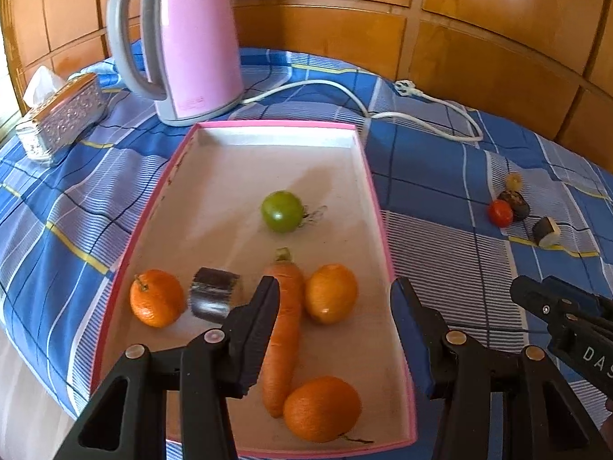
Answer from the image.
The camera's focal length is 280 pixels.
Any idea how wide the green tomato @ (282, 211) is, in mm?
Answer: 31 mm
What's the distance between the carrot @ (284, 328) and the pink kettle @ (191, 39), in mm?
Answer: 332 mm
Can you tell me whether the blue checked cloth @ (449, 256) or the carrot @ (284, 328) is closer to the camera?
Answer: the carrot
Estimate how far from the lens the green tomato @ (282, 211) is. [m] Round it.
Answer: 0.21 m
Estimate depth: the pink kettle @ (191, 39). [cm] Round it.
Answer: 26 cm
